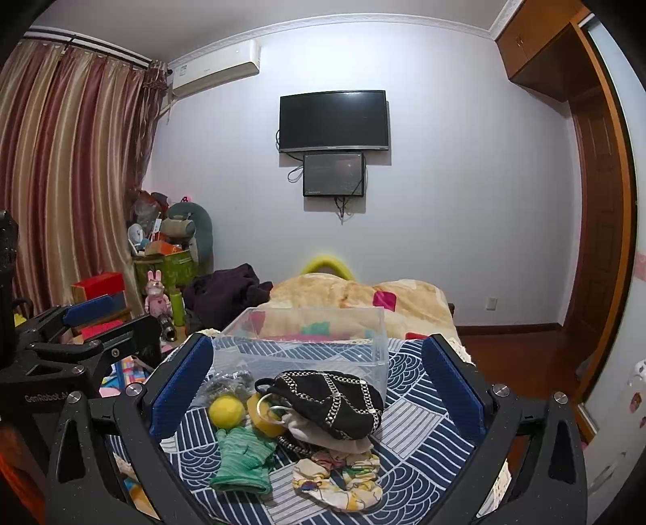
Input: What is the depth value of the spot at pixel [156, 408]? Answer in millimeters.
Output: Roughly 62mm
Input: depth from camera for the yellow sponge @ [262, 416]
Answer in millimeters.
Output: Roughly 223mm
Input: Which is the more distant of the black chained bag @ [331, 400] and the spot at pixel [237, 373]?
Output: The spot at pixel [237, 373]
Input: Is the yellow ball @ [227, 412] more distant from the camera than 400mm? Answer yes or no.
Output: No
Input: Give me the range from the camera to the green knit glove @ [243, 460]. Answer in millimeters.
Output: Roughly 182mm
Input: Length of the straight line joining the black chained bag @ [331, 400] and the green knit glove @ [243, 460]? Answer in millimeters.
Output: Roughly 111mm
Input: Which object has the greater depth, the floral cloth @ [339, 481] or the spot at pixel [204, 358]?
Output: The floral cloth @ [339, 481]
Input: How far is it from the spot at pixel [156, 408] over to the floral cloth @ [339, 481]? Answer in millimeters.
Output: Roughly 216mm
